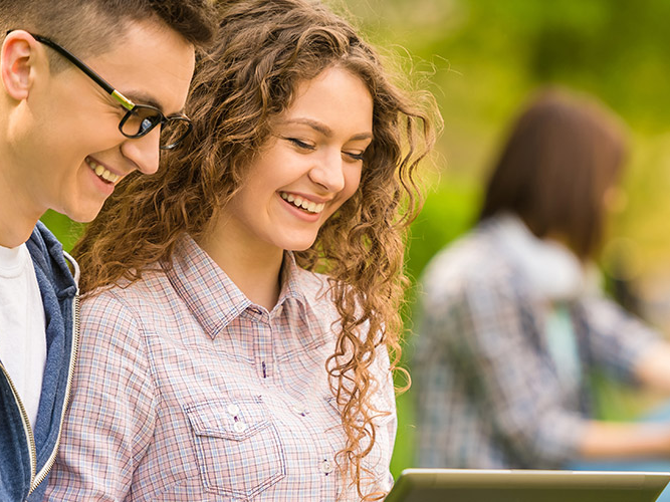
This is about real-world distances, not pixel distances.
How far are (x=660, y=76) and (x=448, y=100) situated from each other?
687cm

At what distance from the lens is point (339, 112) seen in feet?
7.85

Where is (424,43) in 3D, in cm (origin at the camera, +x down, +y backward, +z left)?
(-264, -1665, -114)

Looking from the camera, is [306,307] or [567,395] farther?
[567,395]

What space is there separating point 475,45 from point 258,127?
14.4 meters

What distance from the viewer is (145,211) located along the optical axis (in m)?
2.43

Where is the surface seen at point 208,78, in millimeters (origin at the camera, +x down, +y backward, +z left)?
(-317, -2418, 233)

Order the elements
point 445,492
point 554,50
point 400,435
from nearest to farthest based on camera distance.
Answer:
1. point 445,492
2. point 400,435
3. point 554,50

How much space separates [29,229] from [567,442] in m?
2.48

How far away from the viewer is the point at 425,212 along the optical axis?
30.1 feet

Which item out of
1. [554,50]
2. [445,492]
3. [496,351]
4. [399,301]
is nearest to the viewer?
[445,492]

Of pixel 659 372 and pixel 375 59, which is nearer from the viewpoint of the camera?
pixel 375 59

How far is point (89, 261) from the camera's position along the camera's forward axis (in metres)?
2.41

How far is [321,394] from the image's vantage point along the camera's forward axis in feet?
8.06

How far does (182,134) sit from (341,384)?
544mm

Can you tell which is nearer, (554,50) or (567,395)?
(567,395)

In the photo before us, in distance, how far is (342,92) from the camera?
2.40 m

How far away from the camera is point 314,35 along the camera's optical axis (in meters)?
2.42

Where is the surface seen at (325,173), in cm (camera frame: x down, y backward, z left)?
(-14, -238, 2)

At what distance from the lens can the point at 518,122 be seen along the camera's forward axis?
4.38 m

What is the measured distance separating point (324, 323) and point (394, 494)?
0.76 m

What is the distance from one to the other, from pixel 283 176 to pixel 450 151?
86.6 feet

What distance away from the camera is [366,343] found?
98.6 inches
